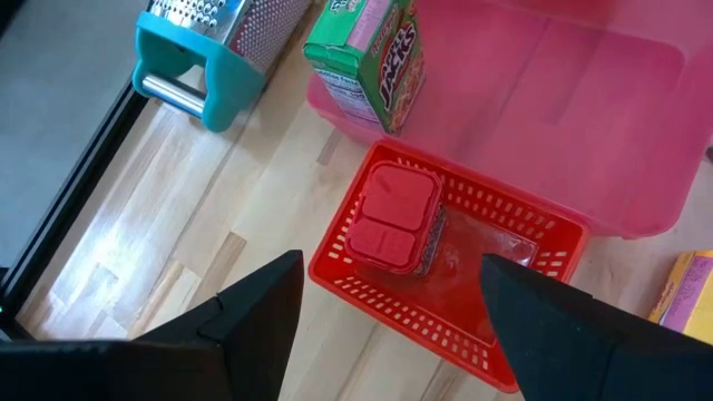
Input: Guess how far the surface at (412, 193) is from the lens. Reply in plain English.
Output: Roughly 22.0 cm from the viewpoint.
Input: Looking at this photo, what's the depth of the surface at (382, 202)? Reply in plain English.
Output: 22.3 cm.
Input: What's the depth of the surface at (143, 179) in this frame? Reply in plain English.
Output: It's 38.6 cm away.
Input: closest to cam between the surface at (681, 273) and the surface at (109, 191)? Reply in plain English.
Output: The surface at (681, 273) is closer.
